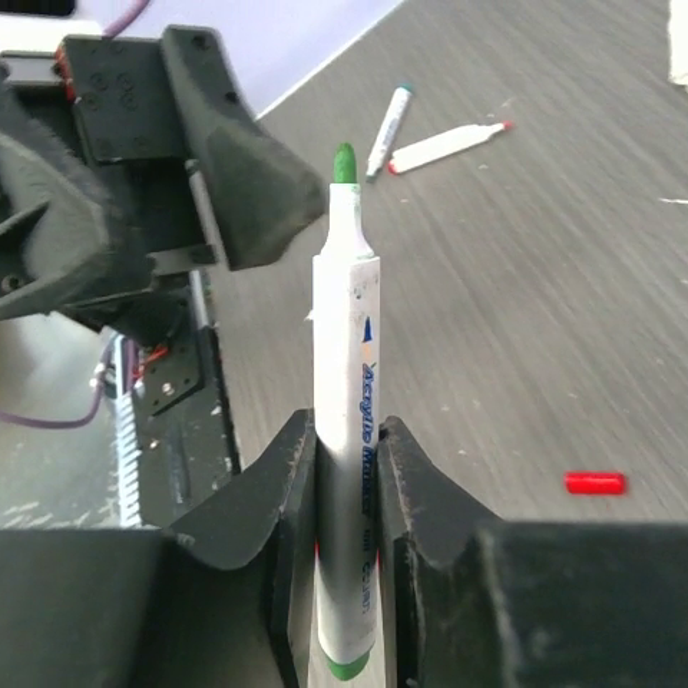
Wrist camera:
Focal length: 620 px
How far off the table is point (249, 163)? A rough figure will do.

25 centimetres

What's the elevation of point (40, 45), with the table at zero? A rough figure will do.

30 centimetres

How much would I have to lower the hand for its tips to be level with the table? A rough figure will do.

24 centimetres

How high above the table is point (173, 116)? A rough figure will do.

25 centimetres

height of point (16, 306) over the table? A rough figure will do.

28 centimetres

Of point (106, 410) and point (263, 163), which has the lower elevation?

point (106, 410)

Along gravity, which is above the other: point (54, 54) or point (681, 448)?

point (54, 54)

